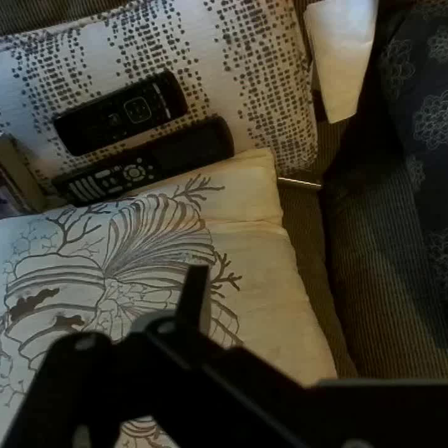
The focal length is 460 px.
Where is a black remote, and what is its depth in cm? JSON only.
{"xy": [145, 104], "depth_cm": 52.3}
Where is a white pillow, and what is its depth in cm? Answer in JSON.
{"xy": [84, 265], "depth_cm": 53.0}
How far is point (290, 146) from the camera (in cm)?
60.8
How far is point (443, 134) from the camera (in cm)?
57.9
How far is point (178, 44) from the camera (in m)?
0.52
